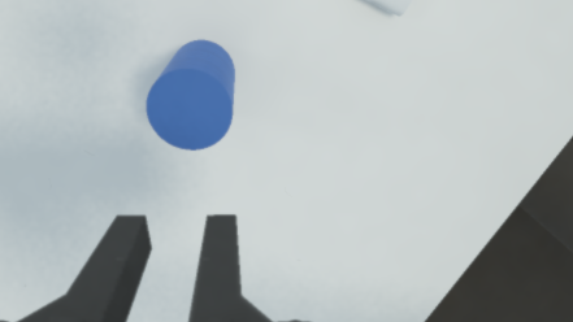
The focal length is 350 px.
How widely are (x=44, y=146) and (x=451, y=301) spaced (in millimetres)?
706

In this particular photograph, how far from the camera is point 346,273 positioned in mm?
281

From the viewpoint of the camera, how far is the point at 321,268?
27.5 cm

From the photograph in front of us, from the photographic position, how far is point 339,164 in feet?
0.760

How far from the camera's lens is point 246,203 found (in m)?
0.239

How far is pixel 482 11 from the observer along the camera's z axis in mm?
196

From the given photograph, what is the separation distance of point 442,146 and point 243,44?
5.40 inches

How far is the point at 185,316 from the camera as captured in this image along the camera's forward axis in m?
0.288

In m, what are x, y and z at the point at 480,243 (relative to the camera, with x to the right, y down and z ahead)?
(0.140, 0.061, 0.278)

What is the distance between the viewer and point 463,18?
0.197 m

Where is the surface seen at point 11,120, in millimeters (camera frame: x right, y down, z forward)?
(-162, -24, 192)

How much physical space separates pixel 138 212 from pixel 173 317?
0.112 meters

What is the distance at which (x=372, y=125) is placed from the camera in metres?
0.221
